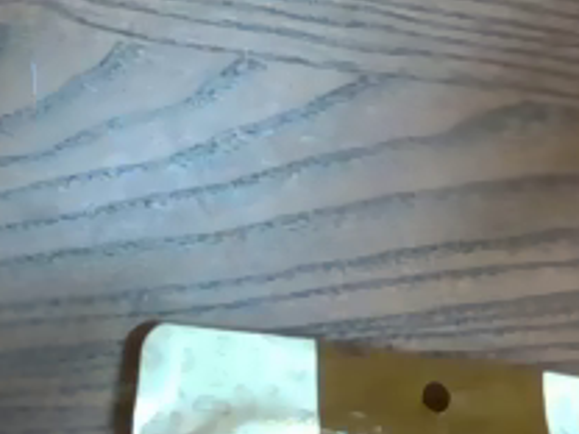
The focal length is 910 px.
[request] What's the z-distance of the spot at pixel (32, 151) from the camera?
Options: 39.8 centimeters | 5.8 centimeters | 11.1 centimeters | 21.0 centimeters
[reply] 21.0 centimeters
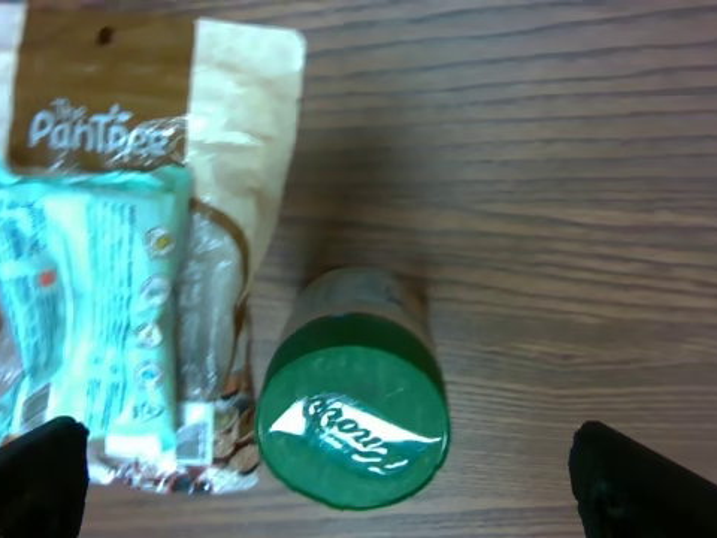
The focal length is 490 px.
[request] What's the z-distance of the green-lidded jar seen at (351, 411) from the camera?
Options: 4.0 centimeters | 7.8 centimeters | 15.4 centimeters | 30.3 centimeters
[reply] 15.4 centimeters
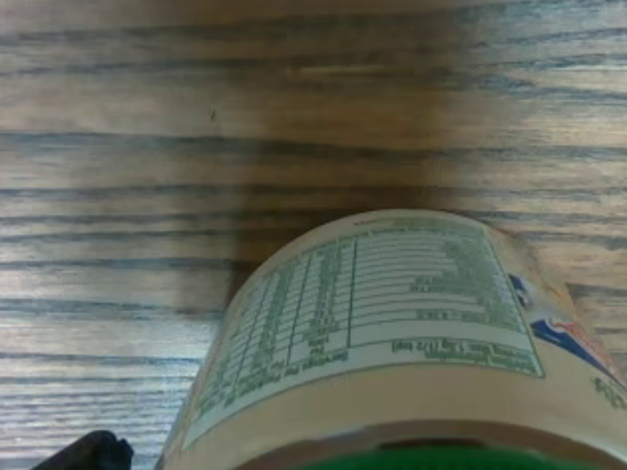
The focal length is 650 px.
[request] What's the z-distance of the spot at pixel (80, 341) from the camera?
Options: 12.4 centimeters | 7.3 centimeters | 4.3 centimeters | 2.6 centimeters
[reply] 12.4 centimeters
